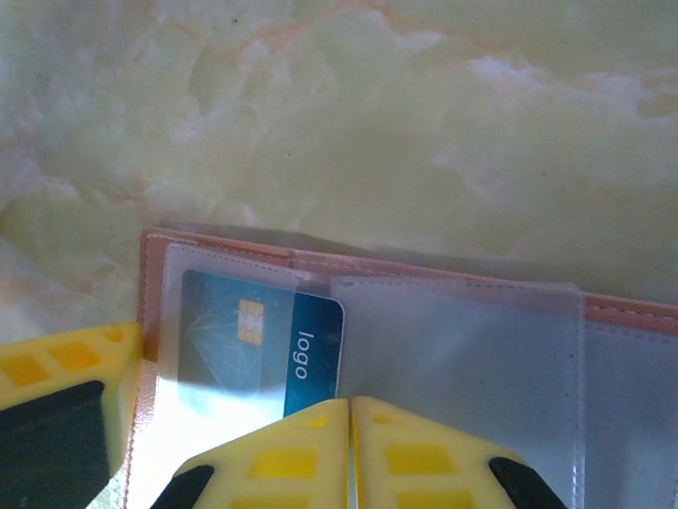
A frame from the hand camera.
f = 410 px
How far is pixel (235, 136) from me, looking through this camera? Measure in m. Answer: 0.120 m
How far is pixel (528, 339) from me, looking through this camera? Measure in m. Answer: 0.090 m
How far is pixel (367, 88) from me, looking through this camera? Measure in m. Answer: 0.104 m
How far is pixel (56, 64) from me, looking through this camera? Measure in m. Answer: 0.151 m
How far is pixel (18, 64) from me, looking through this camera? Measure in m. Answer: 0.160 m
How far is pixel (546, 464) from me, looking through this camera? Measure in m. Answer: 0.089 m
